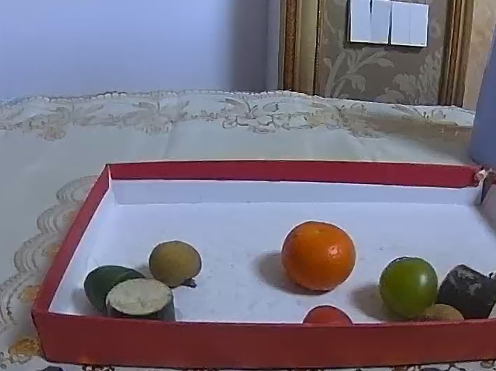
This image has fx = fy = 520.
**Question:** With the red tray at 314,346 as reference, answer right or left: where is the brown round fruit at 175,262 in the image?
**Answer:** left

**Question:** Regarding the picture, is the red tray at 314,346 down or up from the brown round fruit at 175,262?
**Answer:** down

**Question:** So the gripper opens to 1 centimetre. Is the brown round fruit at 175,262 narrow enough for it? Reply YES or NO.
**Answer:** NO

